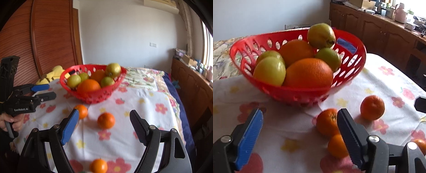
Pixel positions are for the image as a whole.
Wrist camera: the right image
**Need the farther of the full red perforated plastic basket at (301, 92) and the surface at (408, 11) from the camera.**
I'd go with the surface at (408, 11).

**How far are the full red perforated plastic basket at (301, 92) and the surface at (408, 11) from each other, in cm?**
Best guess: 168.5 cm.

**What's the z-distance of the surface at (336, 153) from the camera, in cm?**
17.1 cm or so.

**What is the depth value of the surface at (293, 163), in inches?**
Looks like 6.7 in.

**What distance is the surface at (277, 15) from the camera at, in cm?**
176.3 cm or so.

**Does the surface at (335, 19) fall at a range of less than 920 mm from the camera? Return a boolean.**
False

